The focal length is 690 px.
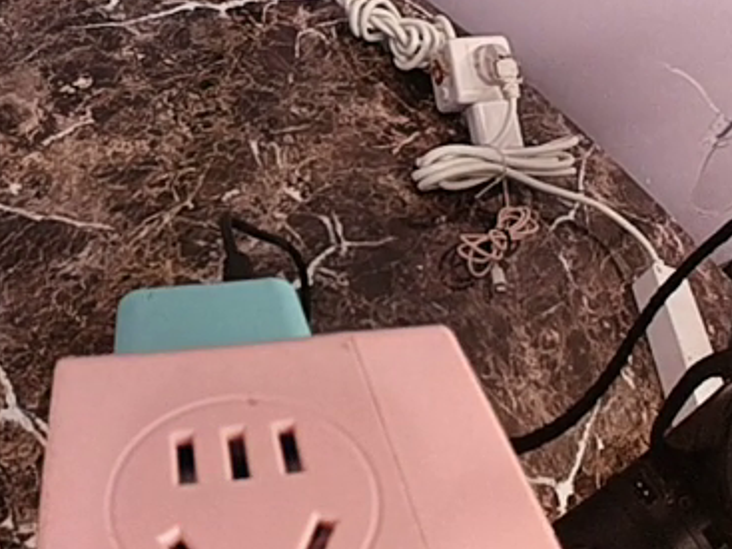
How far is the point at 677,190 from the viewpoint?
2.549 feet

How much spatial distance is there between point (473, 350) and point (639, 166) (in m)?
0.463

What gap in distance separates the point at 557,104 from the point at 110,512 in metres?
0.814

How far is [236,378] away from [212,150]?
1.231 feet

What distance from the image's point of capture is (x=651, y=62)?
28.31 inches

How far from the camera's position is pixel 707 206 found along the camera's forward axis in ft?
2.512

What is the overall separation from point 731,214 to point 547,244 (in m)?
0.354

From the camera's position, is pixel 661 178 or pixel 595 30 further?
pixel 661 178

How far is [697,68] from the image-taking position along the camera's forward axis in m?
0.692

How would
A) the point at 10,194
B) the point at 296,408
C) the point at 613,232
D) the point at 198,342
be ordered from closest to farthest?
the point at 296,408, the point at 198,342, the point at 10,194, the point at 613,232

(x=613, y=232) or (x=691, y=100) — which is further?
(x=691, y=100)

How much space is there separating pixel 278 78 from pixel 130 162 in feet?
0.541

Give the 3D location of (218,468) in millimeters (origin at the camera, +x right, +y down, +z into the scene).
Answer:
(-17, 23, 78)

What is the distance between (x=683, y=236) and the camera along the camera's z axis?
0.704 metres

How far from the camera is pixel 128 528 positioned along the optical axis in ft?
0.229

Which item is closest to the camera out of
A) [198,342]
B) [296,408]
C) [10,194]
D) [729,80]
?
[296,408]

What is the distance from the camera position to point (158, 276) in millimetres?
369

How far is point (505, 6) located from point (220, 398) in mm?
788

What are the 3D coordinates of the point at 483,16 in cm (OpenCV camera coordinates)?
(15.2, -31.1, 79.5)

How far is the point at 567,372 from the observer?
48.6cm

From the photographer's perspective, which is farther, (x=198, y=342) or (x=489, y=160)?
(x=489, y=160)

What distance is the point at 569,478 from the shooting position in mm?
429

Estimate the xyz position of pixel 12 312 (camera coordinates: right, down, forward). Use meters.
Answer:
(-0.177, 0.021, 0.313)
